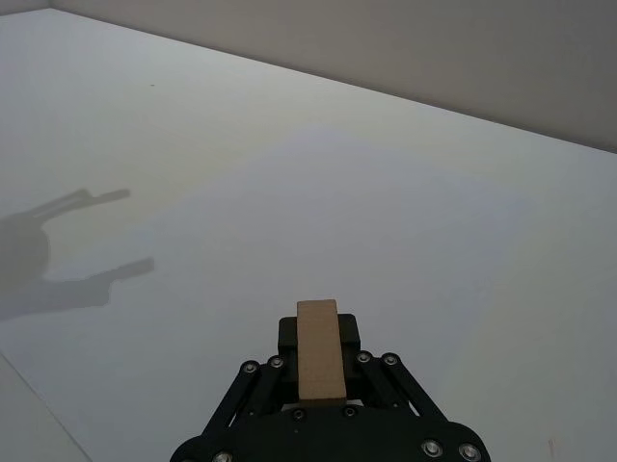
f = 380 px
Prompt: Where along the depth axis is point column 329, row 78, counting from the camera? I need it in cm.
Response: 46.4 cm

Prompt: Where along the depth axis is point column 60, row 171, counting from the camera? I need it in cm.
Response: 30.4 cm

Prompt: Where along the depth axis is point column 423, row 303, counting from the camera? I need it in cm.
Response: 21.4 cm

